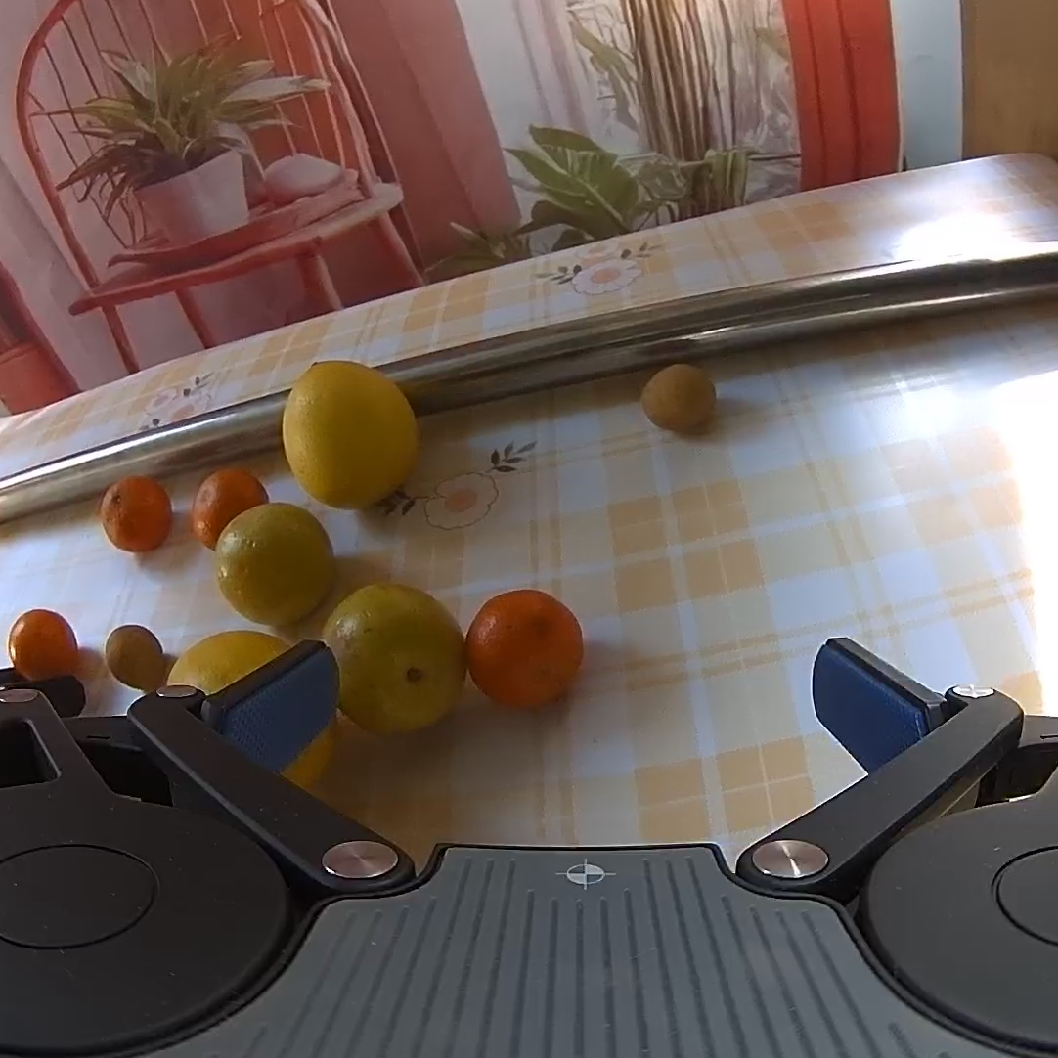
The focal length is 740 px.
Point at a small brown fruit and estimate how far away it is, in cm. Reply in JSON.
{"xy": [680, 398], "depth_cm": 27.7}
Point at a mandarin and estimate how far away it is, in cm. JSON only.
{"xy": [525, 647], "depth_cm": 20.6}
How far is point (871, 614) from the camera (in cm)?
21.3
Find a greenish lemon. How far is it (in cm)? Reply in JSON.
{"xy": [393, 657], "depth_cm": 20.1}
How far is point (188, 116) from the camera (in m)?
0.59
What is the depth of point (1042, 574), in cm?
20.4
